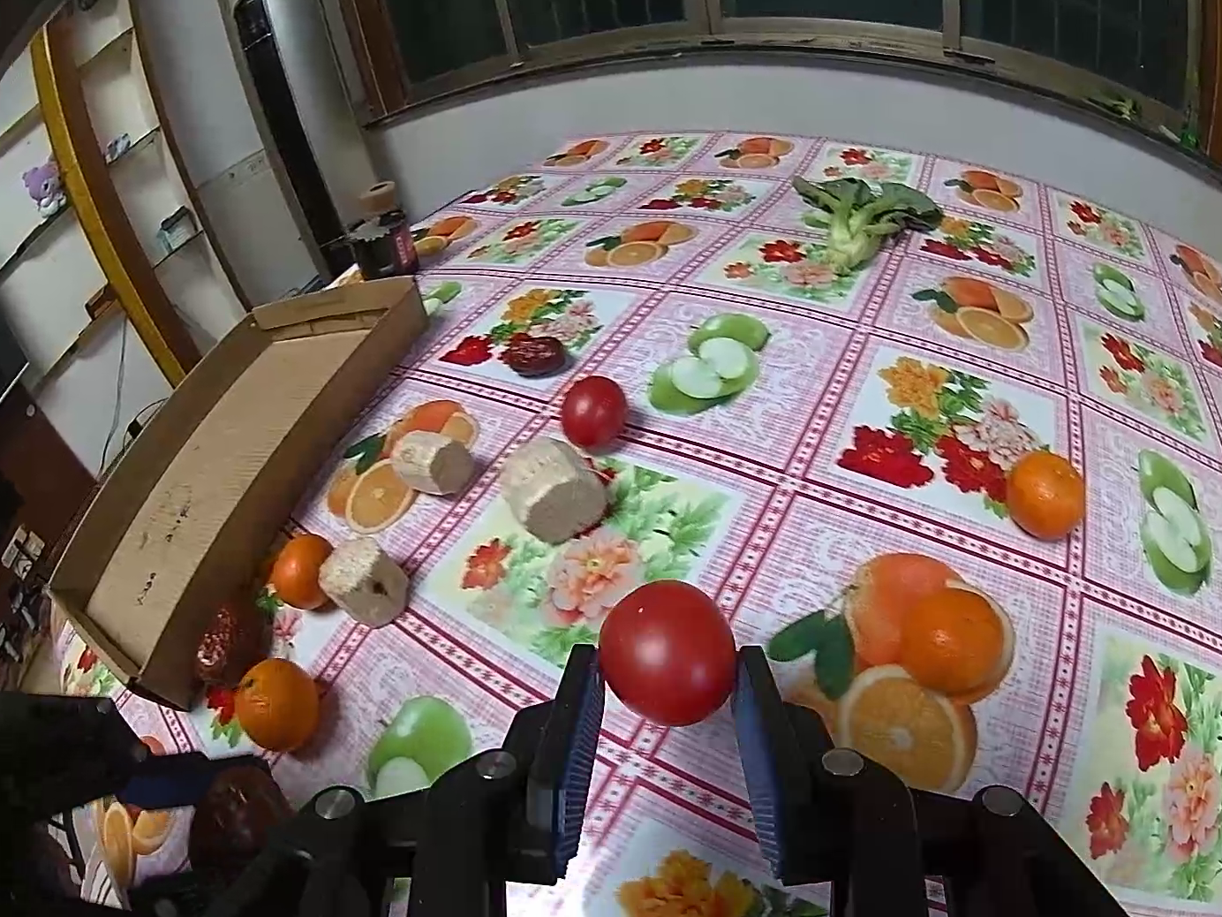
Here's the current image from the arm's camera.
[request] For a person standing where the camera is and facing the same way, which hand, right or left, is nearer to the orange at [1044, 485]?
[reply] right
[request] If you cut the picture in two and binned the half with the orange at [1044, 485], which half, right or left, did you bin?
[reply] right
